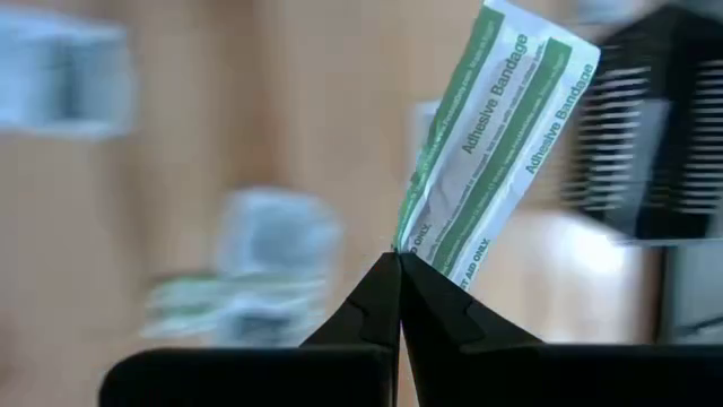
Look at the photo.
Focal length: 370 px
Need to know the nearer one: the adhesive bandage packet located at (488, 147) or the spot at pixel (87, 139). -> the adhesive bandage packet located at (488, 147)
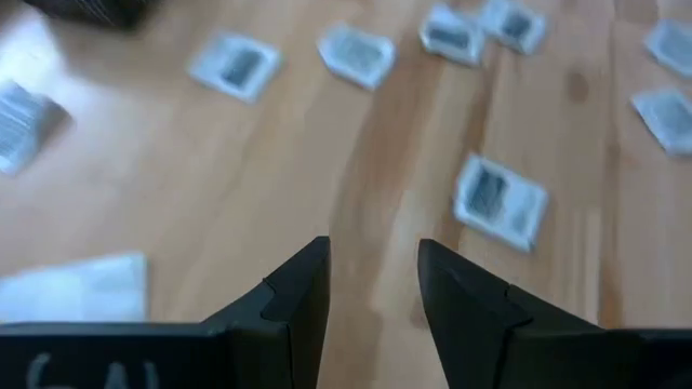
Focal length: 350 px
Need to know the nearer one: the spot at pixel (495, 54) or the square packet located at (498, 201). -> the square packet located at (498, 201)
